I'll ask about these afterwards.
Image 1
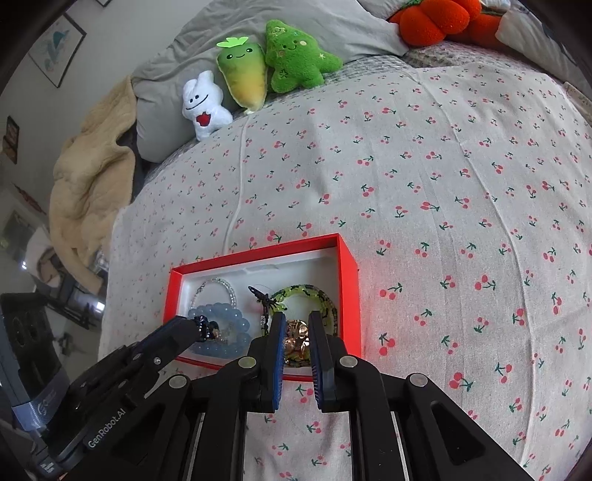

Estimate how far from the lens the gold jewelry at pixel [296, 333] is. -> About 14.5cm from the camera.
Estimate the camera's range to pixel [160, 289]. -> Looks like 30.9cm.
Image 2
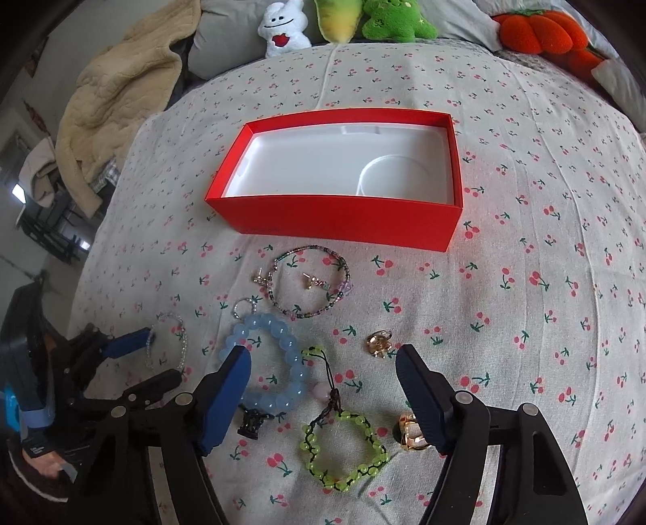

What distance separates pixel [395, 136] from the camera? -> Estimated at 16.2cm.
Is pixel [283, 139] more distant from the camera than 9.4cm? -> Yes.
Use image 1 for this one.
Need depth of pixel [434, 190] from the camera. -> Roughly 18.5cm from the viewpoint.
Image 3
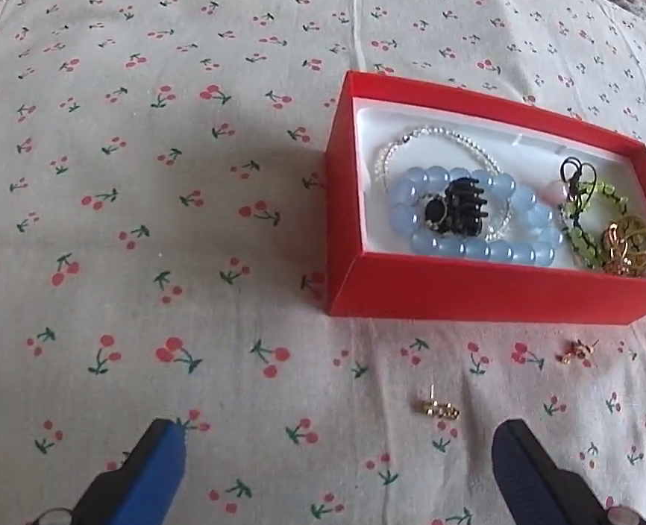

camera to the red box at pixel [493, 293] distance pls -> Depth: 17.5cm.
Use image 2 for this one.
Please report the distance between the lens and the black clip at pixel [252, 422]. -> It's 13.3cm away.
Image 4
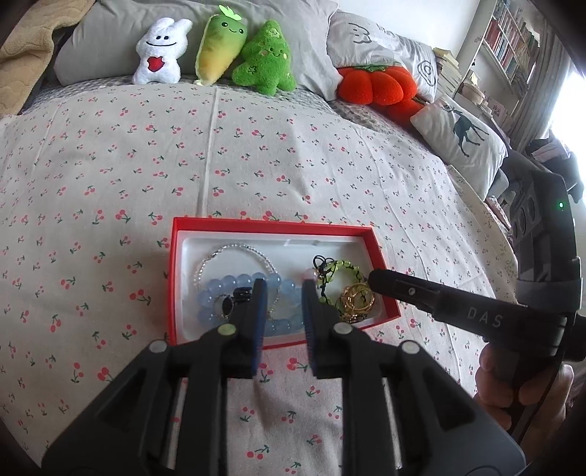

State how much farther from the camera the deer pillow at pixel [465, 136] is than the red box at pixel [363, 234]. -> Just about 33.8cm.
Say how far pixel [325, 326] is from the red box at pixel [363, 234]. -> Best guess: 15.0cm.
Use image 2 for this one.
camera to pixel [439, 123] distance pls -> Looks like 14.6cm.
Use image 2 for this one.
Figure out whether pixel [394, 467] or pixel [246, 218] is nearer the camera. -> Closer: pixel [394, 467]
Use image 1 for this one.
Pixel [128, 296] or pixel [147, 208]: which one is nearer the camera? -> Pixel [128, 296].
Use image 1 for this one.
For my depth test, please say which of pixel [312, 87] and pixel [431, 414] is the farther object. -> Pixel [312, 87], by depth.
